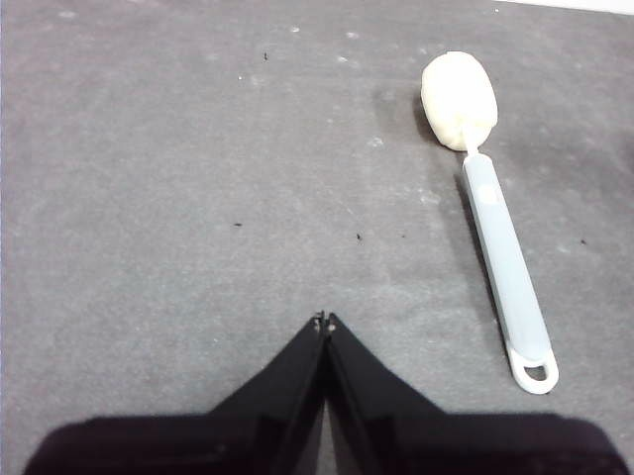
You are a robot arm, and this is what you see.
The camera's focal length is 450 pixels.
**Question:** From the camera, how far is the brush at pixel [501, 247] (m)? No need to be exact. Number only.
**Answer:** 0.25

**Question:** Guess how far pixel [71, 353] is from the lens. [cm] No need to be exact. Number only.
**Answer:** 19

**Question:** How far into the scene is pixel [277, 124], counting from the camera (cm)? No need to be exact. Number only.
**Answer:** 35

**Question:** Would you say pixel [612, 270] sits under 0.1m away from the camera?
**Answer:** no

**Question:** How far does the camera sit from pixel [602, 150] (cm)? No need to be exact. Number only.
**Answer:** 37

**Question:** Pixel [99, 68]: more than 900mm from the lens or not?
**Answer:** no

